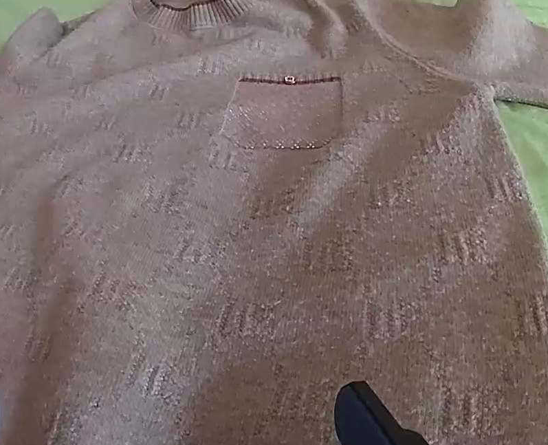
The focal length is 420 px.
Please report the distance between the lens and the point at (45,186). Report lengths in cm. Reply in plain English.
Along the camera's viewing axis, the point at (45,186) is 25.3cm out.
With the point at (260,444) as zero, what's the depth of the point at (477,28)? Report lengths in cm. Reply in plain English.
From the viewpoint, the point at (477,28) is farther than the point at (260,444) by approximately 16.3cm.
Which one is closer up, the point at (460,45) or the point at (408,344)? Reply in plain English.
Comparing the point at (460,45) with the point at (408,344), the nearer to the camera is the point at (408,344).
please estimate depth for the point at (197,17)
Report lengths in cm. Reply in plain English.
The distance between the lens and the point at (197,17) is 37.4cm.
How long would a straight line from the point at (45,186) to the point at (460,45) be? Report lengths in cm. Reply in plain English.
Measured in 3D, the distance from the point at (45,186) to the point at (460,45) is 33.8cm.
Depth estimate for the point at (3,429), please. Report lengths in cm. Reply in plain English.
Measured from the camera, the point at (3,429) is 14.6cm away.
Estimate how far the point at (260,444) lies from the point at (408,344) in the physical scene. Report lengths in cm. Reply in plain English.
From the point at (408,344) to the point at (260,444) it is 6.8cm.
